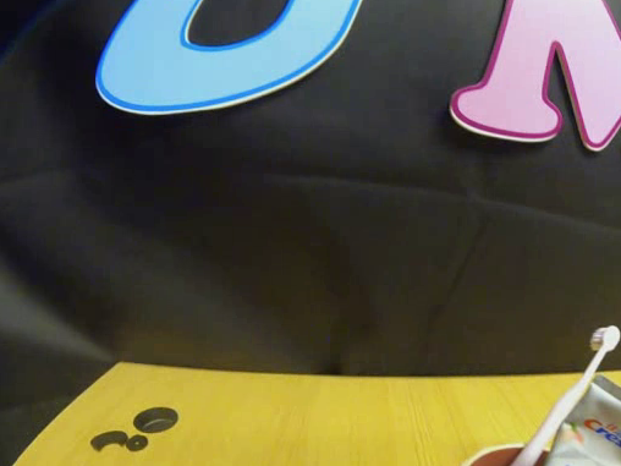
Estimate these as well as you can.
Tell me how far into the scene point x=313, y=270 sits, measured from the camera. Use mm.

It's about 401 millimeters away.

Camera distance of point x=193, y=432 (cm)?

That's 33 centimeters.

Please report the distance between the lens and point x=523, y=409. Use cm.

Point x=523, y=409 sits about 33 centimeters away.

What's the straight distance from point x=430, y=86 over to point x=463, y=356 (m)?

Best guess: 0.34 meters.

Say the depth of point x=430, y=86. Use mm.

334 millimeters from the camera.

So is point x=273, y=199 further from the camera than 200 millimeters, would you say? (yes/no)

Yes.

